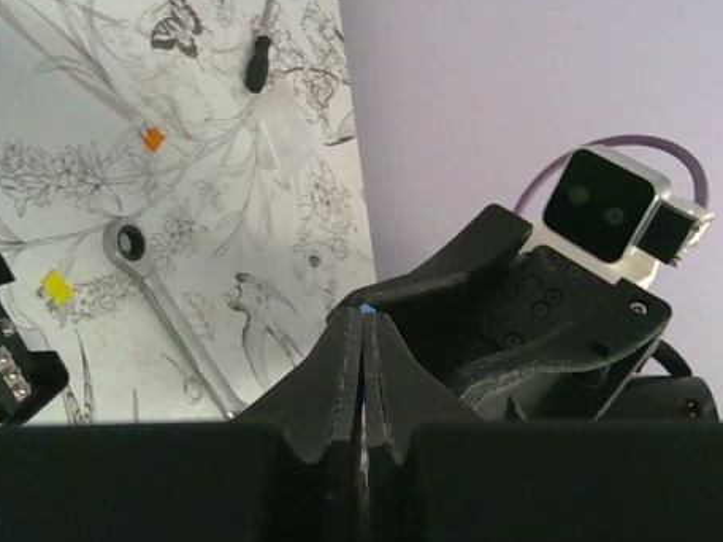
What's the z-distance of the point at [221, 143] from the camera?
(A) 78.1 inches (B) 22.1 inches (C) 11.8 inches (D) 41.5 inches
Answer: B
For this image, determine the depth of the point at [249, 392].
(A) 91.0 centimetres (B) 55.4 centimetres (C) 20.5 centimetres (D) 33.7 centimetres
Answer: B
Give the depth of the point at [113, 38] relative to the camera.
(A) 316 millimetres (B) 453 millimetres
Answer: B
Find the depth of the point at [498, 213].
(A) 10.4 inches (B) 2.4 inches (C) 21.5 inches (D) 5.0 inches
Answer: A
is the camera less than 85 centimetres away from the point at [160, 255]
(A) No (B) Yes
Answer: B
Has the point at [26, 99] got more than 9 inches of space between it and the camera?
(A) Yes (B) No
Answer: A
